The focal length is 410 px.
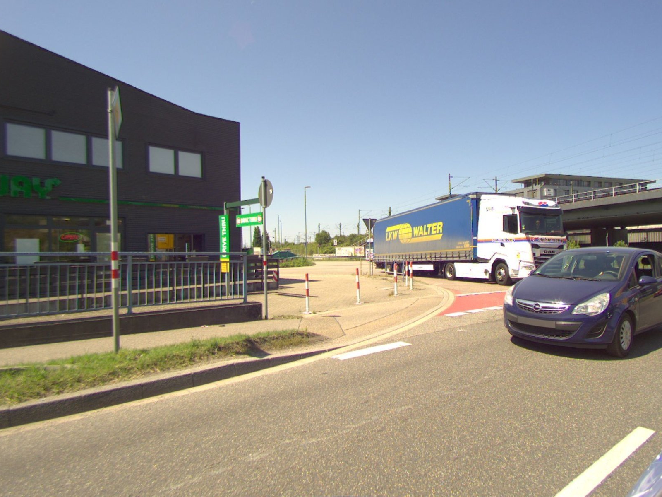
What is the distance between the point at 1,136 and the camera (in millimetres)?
13412

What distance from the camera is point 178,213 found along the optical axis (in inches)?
682

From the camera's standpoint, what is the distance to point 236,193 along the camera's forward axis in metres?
19.2

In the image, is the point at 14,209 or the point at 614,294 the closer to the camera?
the point at 614,294

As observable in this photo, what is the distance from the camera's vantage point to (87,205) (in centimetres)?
1503

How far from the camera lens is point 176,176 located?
1728cm

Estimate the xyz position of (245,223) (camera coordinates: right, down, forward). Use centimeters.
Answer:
(-292, -83, 1427)

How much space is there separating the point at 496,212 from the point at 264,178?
492 inches

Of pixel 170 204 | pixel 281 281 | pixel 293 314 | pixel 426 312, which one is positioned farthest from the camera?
pixel 281 281

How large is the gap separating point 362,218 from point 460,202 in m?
5.75

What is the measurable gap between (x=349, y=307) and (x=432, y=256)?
12.9 metres

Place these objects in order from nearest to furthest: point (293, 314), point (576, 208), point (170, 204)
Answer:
point (293, 314)
point (170, 204)
point (576, 208)

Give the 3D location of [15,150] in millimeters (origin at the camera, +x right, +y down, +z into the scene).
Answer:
(-10216, -3053, 13724)

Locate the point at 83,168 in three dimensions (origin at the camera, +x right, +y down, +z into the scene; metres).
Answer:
(-8.75, -2.74, 14.94)

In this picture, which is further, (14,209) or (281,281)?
(281,281)

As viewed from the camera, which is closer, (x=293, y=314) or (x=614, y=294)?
(x=614, y=294)

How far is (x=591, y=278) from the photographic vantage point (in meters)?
5.94

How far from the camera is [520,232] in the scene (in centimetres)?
1666

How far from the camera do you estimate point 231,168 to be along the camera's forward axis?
1904cm

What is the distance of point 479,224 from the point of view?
19.0 m

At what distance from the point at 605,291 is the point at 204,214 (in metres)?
15.8

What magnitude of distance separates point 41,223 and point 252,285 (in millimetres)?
7470

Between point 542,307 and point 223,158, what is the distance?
52.6 feet
